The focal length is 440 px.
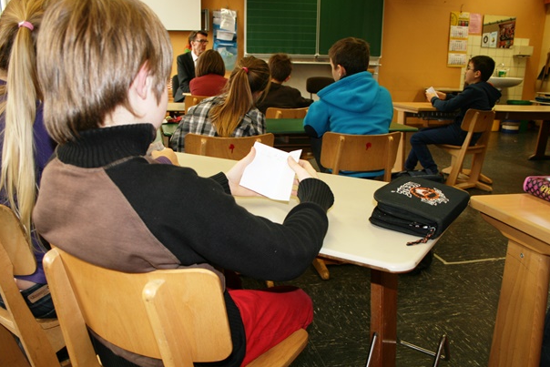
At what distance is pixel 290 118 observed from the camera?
3494mm

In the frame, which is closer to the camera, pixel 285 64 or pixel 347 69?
pixel 347 69

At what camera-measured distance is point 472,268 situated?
2.42 m

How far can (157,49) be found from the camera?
2.54ft

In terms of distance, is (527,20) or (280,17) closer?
(280,17)

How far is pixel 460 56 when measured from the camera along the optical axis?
762 cm

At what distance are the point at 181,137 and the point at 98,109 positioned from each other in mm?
1730

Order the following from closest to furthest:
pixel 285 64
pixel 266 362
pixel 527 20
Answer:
1. pixel 266 362
2. pixel 285 64
3. pixel 527 20

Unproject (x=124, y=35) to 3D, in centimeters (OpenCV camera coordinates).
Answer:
(-25, -24, 72)

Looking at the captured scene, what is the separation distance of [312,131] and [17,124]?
77.1 inches

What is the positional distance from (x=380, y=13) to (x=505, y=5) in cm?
254

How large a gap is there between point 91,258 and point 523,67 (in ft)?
29.1

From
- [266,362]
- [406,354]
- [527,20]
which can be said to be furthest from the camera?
[527,20]

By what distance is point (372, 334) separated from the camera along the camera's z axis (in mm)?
1143

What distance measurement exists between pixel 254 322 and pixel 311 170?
0.40 meters

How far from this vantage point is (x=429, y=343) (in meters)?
1.78

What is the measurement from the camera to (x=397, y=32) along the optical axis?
7.25m

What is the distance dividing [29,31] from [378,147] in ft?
6.17

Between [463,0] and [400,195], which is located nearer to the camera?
[400,195]

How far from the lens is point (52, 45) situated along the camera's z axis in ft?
2.32

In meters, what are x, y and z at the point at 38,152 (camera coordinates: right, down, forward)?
(-0.61, -0.08, 1.12)

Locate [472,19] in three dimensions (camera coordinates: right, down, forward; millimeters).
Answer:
(3364, -2797, 7546)

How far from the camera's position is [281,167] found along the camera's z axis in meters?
1.17
